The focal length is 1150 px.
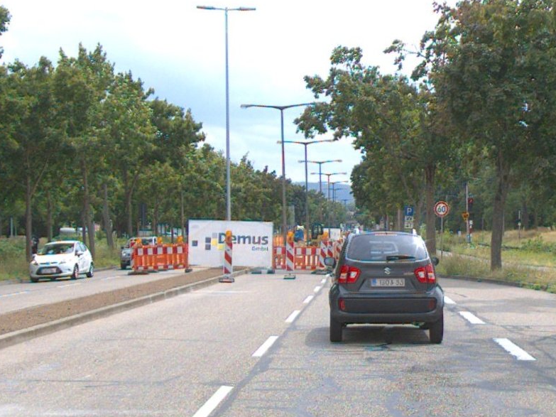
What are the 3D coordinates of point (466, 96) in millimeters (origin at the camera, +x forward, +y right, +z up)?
(37961, 6283, 3592)

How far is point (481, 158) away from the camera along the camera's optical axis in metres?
45.6

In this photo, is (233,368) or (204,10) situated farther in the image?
(204,10)

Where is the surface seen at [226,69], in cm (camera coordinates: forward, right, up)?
(4729, -203, 538)

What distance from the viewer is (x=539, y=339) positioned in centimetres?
1700

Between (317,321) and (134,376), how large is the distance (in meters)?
8.33

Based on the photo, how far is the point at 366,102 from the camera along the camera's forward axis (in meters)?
49.6

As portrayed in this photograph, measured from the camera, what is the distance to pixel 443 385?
11717 millimetres

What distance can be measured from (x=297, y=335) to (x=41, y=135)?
34.2 meters

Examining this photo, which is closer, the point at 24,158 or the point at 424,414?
the point at 424,414

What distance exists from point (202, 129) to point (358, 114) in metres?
22.7

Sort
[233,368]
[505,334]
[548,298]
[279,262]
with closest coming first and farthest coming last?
[233,368]
[505,334]
[548,298]
[279,262]

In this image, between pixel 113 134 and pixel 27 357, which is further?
pixel 113 134

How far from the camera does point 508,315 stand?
21812 mm

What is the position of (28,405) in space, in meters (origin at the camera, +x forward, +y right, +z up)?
(10.58, -2.21, -1.68)

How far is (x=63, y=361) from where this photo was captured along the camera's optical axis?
14265 millimetres

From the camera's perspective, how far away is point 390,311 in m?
15.5

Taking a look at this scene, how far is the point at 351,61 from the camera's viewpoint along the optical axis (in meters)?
53.2

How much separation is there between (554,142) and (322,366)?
2738cm

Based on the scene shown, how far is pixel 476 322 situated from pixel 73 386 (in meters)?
9.79

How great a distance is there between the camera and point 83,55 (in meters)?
61.6

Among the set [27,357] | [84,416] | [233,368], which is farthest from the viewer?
[27,357]

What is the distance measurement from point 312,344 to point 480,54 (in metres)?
24.3
